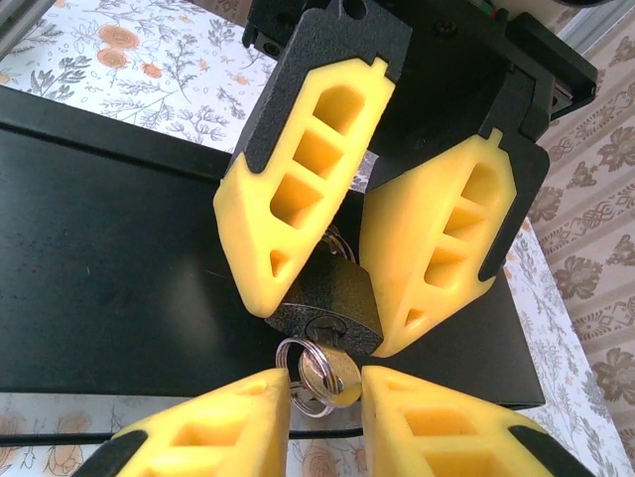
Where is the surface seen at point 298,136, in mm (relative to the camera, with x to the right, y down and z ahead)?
(-5, -22, 85)

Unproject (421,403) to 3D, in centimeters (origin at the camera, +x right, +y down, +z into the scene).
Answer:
(1.9, 3.1, 7.1)

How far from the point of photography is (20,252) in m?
0.101

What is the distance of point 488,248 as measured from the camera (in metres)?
0.104

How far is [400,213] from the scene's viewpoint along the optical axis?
0.115 meters

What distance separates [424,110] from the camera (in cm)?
12.3

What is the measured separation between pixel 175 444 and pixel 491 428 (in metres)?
0.051

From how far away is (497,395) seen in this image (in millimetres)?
160

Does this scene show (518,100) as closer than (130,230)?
Yes

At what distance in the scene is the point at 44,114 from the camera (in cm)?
11.9

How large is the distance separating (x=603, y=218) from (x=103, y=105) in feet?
2.113

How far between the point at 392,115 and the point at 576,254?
567 millimetres

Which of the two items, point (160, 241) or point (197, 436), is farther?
point (160, 241)

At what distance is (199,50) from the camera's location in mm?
479

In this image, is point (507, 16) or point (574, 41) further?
point (574, 41)

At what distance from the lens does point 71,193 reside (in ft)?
0.376

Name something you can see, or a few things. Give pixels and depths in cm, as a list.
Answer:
- dark padlock (333, 299): 9.8 cm

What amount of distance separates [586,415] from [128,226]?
1.727 feet
